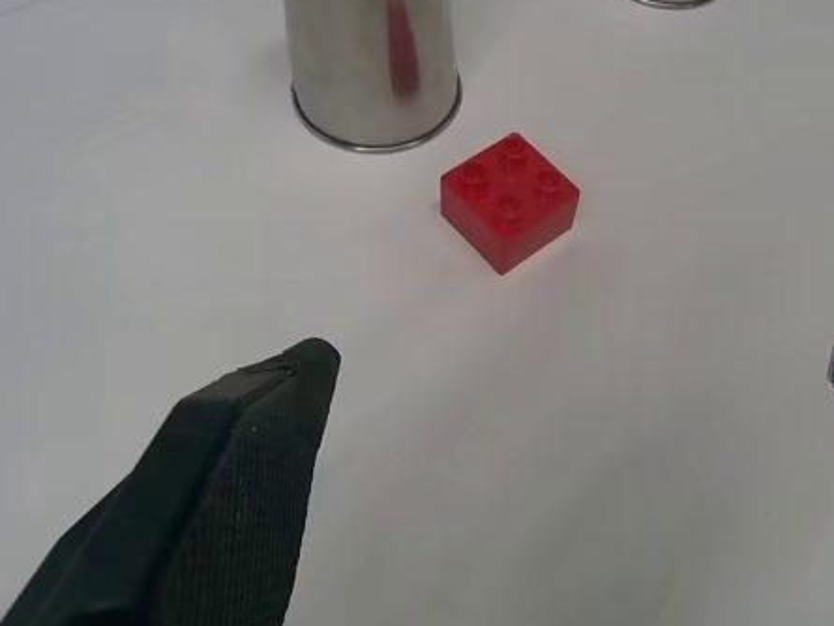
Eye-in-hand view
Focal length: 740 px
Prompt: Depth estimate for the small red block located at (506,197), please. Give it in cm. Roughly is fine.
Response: 23

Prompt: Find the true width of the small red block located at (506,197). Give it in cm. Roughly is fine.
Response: 4

